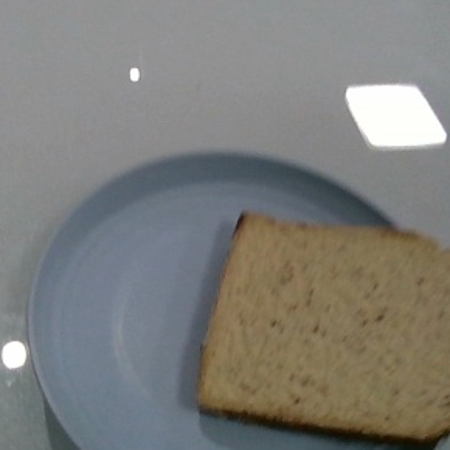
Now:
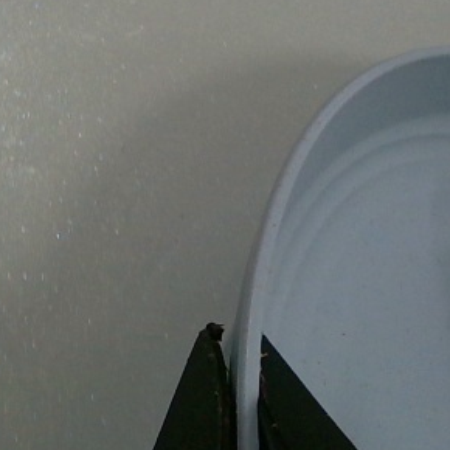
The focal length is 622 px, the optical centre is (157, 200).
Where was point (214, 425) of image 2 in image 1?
on the gripper
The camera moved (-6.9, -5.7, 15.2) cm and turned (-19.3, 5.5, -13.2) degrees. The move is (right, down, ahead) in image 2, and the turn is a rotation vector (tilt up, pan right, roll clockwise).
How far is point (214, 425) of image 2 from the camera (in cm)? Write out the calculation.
Same point in image 1: it moves with the camera, so can't triangulate
Estimated depth ≈ 7.5 cm
